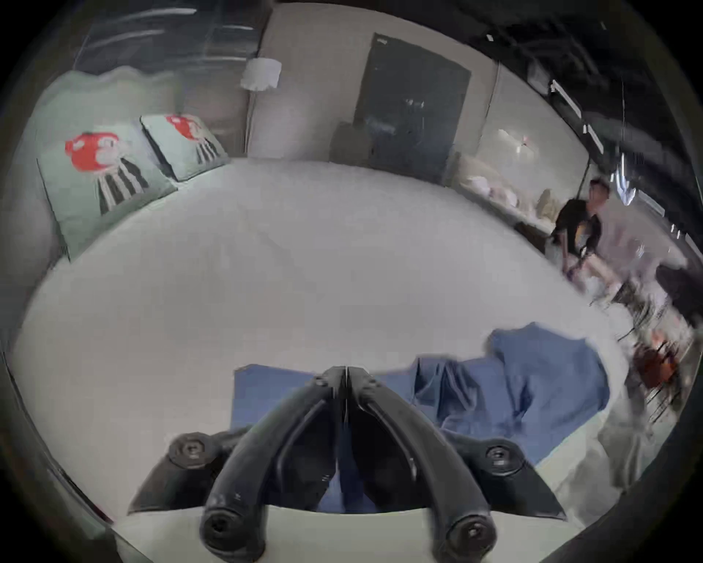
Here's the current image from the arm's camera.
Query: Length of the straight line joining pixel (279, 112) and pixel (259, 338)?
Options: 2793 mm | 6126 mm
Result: 2793 mm
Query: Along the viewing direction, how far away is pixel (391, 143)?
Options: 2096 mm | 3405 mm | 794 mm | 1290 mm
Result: 2096 mm
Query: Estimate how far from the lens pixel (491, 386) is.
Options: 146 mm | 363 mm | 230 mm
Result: 146 mm
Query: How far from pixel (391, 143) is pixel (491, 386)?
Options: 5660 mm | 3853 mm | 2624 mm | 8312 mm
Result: 2624 mm
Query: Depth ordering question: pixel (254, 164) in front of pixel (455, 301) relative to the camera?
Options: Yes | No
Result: No
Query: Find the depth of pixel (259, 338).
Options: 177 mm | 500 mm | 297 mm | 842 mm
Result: 177 mm
